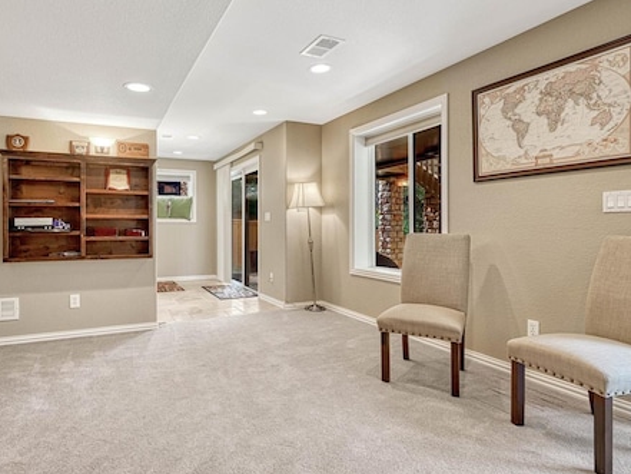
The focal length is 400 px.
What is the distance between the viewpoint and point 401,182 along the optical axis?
4370mm

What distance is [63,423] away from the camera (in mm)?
2030

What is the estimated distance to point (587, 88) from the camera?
257 cm

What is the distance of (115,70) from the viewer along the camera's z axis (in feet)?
8.21

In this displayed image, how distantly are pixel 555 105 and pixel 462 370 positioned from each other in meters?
1.86

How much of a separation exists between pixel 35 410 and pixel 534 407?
9.34 feet

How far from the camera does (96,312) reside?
3.72m

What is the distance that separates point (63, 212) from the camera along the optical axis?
360 cm

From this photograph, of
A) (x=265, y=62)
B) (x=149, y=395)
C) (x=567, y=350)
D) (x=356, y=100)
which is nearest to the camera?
(x=567, y=350)

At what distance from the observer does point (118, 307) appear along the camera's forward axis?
12.5 feet

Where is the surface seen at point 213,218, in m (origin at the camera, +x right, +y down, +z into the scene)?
(-2.00, -0.37, 7.61)

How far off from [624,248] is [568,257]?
424mm

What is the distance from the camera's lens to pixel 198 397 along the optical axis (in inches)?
96.0

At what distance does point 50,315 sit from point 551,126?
4281mm

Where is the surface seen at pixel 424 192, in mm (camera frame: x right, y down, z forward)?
(1012, -433, 4037)

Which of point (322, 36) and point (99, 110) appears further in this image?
point (99, 110)

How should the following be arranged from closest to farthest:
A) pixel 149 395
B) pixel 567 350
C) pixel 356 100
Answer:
pixel 567 350 < pixel 149 395 < pixel 356 100

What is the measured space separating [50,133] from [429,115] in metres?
3.54

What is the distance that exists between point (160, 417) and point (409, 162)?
125 inches

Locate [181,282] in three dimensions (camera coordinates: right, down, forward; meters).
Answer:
(-2.46, 0.82, 7.05)

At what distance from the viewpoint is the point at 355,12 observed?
2.40m

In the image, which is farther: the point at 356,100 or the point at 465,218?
the point at 356,100

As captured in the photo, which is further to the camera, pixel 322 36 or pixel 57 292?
pixel 57 292
